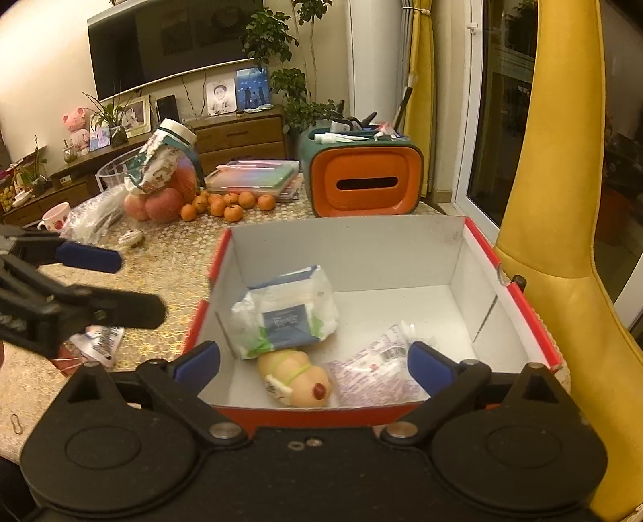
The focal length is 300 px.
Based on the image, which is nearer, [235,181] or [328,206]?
[328,206]

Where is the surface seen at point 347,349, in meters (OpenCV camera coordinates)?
(0.034, 0.082, 0.319)

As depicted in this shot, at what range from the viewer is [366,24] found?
44.21 inches

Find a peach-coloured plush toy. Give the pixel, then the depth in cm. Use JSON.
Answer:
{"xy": [295, 384], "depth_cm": 24.1}

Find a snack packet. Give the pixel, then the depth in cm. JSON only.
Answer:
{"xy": [97, 339], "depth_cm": 30.2}

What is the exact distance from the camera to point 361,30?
1.17 meters

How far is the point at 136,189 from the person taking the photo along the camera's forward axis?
0.51 meters

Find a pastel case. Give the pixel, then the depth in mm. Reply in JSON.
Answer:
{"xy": [257, 173], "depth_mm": 604}

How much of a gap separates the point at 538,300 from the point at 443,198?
1.34 meters

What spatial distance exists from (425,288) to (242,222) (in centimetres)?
35.3

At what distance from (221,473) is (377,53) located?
1.70 metres

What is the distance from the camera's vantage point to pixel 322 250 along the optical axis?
345 mm

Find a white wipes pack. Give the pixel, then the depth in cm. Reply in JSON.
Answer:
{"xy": [287, 317], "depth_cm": 28.5}

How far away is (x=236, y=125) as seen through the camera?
148.6 cm

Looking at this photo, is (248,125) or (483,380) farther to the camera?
(248,125)

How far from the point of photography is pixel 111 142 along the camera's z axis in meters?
1.46

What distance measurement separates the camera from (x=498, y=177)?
1439 mm

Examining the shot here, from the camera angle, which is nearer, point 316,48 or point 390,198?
point 390,198

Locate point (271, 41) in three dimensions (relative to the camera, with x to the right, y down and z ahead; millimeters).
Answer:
(-242, -1257, 1237)

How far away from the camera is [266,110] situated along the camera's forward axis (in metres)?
1.58

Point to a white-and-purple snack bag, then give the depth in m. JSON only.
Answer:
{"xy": [372, 374], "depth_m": 0.233}

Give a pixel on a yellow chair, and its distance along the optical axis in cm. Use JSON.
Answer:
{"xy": [563, 201], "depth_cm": 31.3}

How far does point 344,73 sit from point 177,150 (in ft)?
4.73
